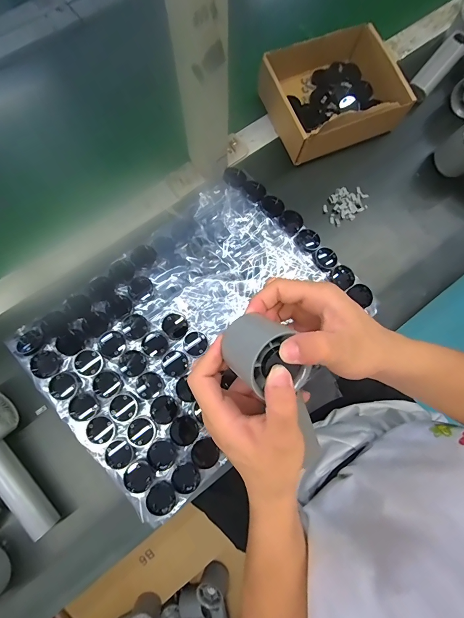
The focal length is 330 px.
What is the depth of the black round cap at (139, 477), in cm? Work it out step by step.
Edge pixels: (126, 489), (150, 465)
Physical span ≈ 3.5 cm
Span in pixels = √((150 − 126)² + (489 − 465)²) = 34 px
Depth = focal length × physical span ÷ span in pixels = 330 × 3.5 ÷ 34 = 34.0 cm
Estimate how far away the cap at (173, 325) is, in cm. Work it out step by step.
Edge pixels: (161, 326), (188, 326)
Physical span ≈ 3.2 cm
Span in pixels = 188 − 161 = 27 px
Depth = focal length × physical span ÷ span in pixels = 330 × 3.2 ÷ 27 = 39.1 cm
